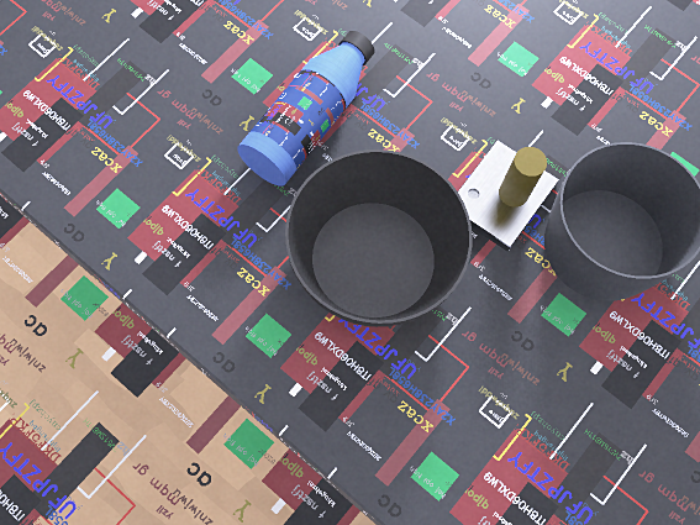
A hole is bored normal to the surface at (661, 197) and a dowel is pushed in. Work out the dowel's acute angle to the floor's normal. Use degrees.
84°
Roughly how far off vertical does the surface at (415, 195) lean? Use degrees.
24°
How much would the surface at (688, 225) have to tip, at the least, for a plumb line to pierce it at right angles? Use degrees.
85°
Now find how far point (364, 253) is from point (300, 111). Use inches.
5.2 inches
